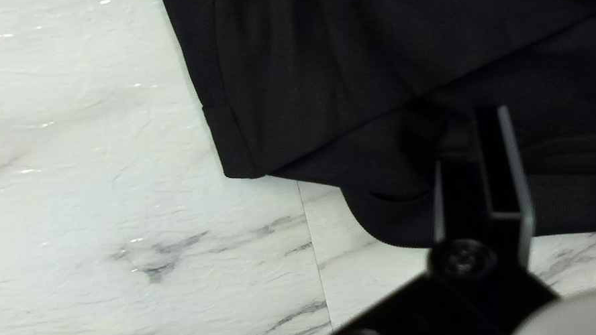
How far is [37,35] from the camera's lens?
31.8cm

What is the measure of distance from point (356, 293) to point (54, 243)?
0.150 metres

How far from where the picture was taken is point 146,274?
0.372 metres

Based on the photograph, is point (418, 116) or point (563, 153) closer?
point (418, 116)

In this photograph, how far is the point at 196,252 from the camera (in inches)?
14.41

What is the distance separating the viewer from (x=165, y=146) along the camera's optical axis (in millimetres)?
340

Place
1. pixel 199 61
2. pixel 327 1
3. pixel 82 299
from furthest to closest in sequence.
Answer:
pixel 82 299 > pixel 199 61 > pixel 327 1

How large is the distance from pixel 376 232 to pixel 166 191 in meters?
0.101

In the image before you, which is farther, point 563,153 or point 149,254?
point 149,254

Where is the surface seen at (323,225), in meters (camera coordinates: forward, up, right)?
(0.359, -0.029, 0.013)

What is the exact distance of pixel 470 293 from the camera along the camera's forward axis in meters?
0.098

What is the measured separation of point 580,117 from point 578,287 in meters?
0.108

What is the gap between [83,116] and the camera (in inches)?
13.17

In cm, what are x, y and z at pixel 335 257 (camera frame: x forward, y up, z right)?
(36.7, -4.6, 2.0)

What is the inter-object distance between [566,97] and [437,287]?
24.1 centimetres

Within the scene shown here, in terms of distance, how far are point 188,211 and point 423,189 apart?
11.8 cm

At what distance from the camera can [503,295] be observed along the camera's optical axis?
0.317 ft

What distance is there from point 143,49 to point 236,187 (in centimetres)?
7.8

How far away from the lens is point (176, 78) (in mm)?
325

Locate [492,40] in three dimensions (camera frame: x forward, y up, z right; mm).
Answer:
(294, 55, 84)

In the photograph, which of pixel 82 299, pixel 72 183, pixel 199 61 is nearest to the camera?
pixel 199 61

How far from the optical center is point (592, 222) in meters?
0.318

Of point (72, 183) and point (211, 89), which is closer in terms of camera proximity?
point (211, 89)
